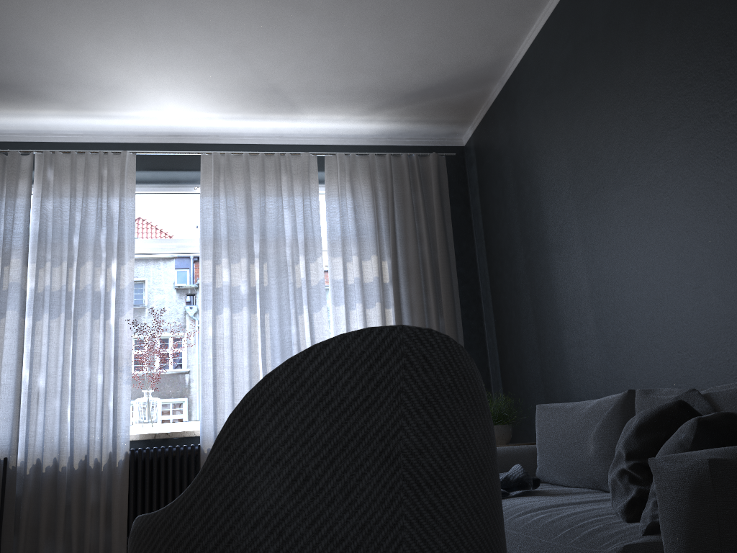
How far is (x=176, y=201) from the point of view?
16.0 ft

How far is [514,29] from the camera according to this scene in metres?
3.81

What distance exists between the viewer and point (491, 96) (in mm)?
4506

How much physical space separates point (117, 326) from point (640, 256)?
125 inches

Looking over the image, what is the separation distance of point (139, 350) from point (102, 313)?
47cm

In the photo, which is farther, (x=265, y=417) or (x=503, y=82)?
(x=503, y=82)

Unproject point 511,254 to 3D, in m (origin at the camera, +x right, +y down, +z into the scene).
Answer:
(0.95, -0.21, 4.26)

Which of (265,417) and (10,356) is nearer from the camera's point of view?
(265,417)

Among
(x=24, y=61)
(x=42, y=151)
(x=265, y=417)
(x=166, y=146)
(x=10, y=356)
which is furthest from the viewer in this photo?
(x=166, y=146)

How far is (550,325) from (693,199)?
139 cm

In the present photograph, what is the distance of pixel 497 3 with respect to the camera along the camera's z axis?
3.57m

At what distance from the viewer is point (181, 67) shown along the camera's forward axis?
394 cm

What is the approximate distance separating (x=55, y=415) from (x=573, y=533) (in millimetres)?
3411

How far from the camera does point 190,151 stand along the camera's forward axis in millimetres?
4572

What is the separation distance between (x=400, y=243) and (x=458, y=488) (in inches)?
149

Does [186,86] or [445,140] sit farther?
[445,140]

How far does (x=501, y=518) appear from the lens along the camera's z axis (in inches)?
40.8

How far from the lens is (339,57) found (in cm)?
396

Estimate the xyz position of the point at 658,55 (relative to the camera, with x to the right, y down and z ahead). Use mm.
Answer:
(1212, -963, 2663)

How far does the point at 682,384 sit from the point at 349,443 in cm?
216

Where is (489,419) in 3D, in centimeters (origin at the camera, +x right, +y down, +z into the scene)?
(19, 21, 102)

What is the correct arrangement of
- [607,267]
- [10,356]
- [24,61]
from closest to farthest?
[607,267] < [24,61] < [10,356]

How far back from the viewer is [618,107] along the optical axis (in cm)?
297
